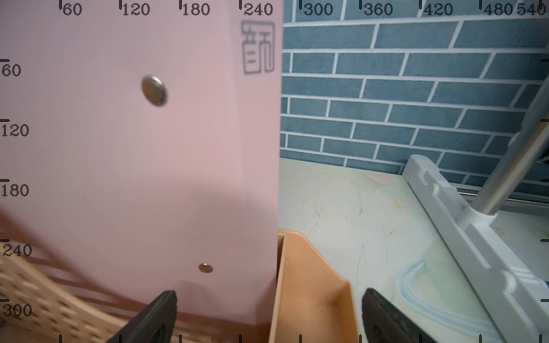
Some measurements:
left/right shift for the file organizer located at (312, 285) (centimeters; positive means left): -4.3
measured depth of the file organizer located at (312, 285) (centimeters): 18.8
